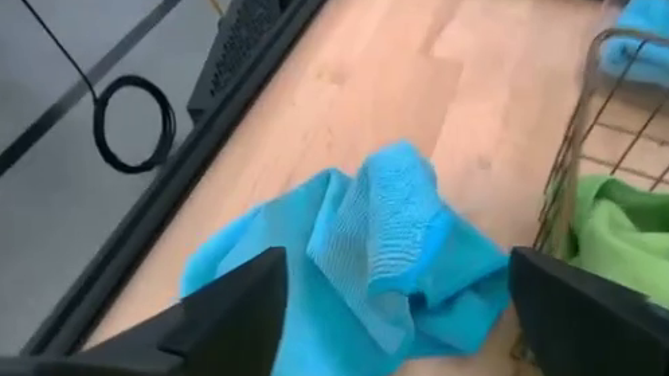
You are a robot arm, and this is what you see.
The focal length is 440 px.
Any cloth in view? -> Yes.
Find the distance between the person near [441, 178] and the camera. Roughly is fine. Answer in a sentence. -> I can't see the person here.
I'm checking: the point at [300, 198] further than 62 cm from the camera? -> No.
